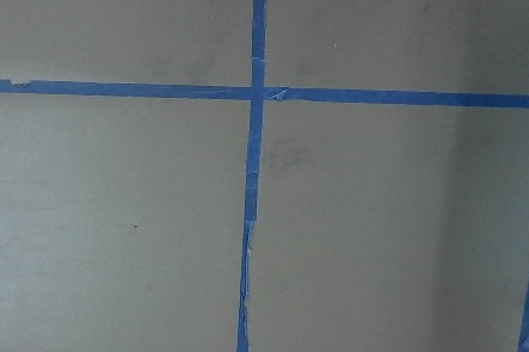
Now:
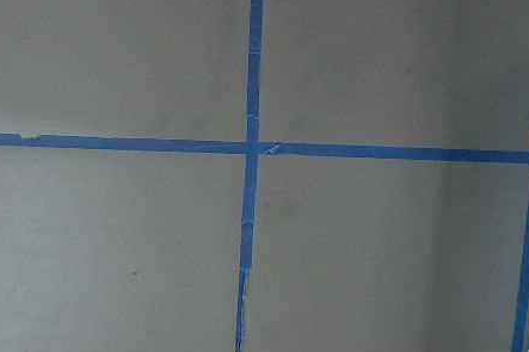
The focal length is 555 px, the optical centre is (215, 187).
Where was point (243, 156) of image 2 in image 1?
[247, 102]
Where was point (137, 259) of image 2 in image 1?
[137, 212]
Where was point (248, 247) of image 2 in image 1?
[253, 199]
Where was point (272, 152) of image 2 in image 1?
[279, 97]
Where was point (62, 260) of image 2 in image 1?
[58, 213]
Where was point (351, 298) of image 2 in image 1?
[360, 252]
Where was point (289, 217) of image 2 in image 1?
[296, 167]
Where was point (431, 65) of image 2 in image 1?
[450, 2]
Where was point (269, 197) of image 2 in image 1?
[275, 146]
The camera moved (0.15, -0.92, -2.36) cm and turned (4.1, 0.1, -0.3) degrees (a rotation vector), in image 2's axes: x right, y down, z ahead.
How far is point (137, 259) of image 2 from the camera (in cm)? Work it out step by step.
Match in image 1: (137, 212)
Lens distortion: small
Corrected for the turn = (137, 212) rotated by (-4.1, -0.1, 0.3) degrees = (135, 252)
Parallax in y = 252 - 259 = -7 px, too small to triangulate
Estimated depth ≈ 47.2 cm
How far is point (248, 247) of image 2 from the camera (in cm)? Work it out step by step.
Match in image 1: (253, 199)
Lens distortion: small
Corrected for the turn = (253, 199) rotated by (-4.1, -0.1, 0.3) degrees = (252, 239)
Parallax in y = 239 - 247 = -8 px, too small to triangulate
Estimated depth ≈ 47.0 cm
